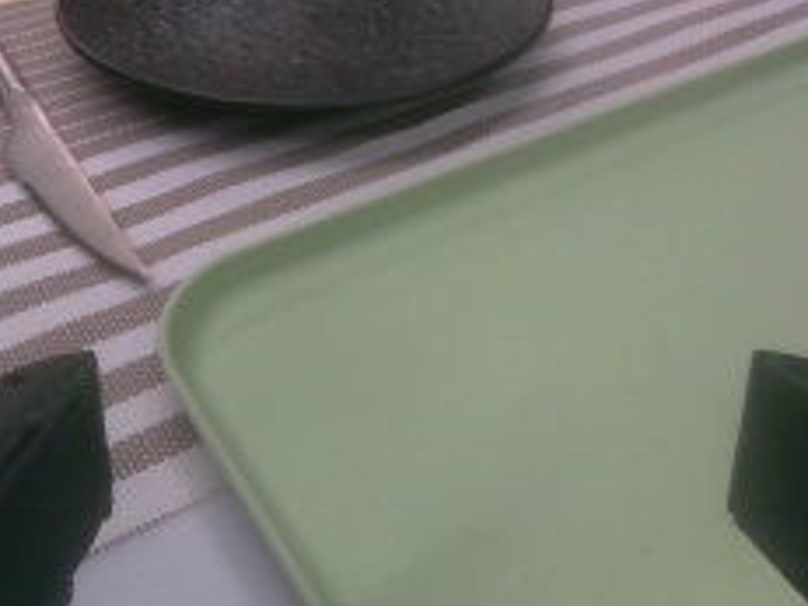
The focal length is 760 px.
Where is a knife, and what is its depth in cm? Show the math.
Location: (40, 159)
Edges: (8, 162), (55, 131)
Span in pixels = √((55 - 8)² + (162 - 131)²) = 56 px
Physical span ≈ 2.0 cm
Depth = focal length × physical span / span in pixels = 760 × 2.0 / 56 = 27.1 cm
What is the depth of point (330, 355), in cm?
20.5
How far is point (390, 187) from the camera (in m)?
0.261
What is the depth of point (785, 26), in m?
0.351
